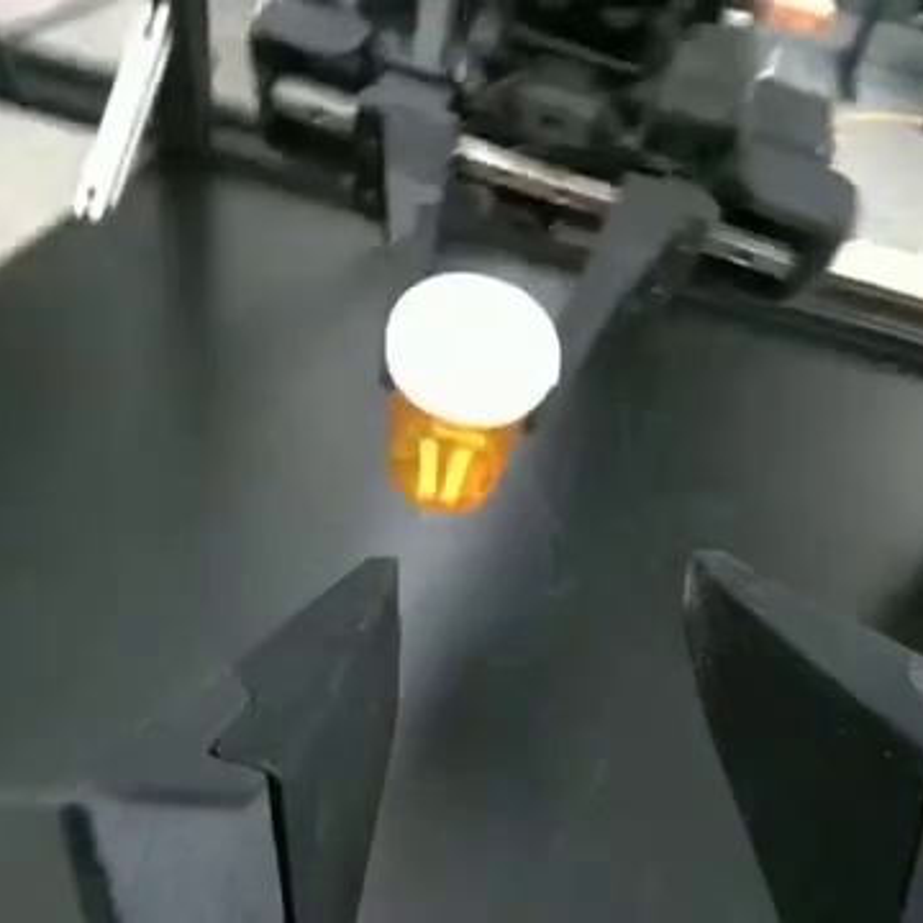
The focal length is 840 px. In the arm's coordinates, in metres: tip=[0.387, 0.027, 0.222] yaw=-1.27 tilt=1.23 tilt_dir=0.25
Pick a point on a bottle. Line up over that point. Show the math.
Bottle: at (467, 388)
Where the gripper would land: below the image
Error right in the image ≈ -0.007 m
Error up in the image ≈ 0.102 m
Image right, in the arm's axes = (cos(yaw), sin(yaw)) = (cos(-1.27), sin(-1.27)) = (0.296, -0.955)
Image up, in the arm's axes = (-sin(yaw), cos(yaw)) = (0.955, 0.296)
Move = error right · image right + error up · image up = -0.007 · (0.296, -0.955) + 0.102 · (0.955, 0.296) = (0.095, 0.037) m
Target = tip + move = (0.387, 0.027) + (0.095, 0.037) = (0.482, 0.064) m
Length of the move = √(0.095² + 0.037²) = 0.102 m
Lined up before moving (within 0.02 m)? 0.102 ≥ 0.02, so no
